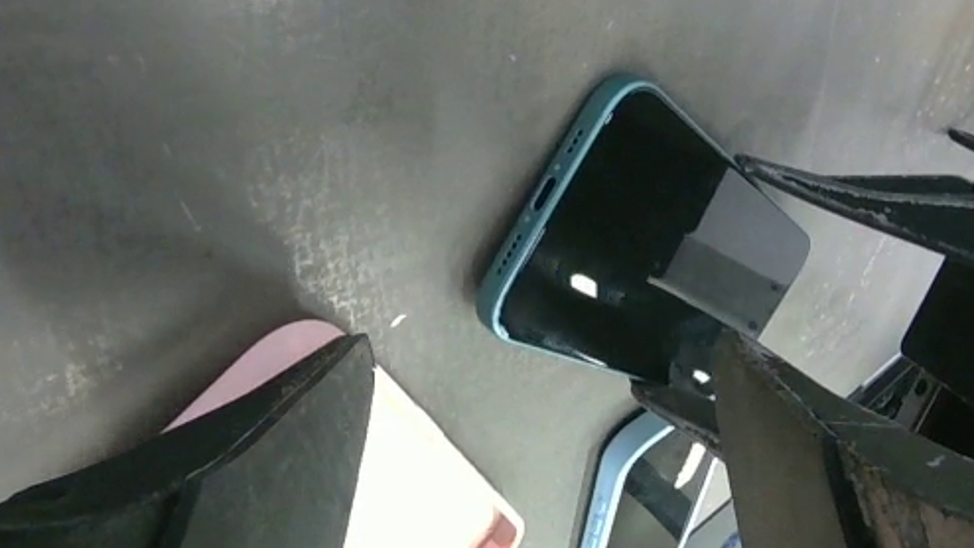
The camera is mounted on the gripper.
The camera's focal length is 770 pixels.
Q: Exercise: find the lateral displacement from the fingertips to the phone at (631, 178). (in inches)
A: right: 0.9 inches
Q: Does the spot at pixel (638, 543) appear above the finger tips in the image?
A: no
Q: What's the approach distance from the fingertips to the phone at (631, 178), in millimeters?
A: 61 millimeters
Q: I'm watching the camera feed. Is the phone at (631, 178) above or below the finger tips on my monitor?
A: above
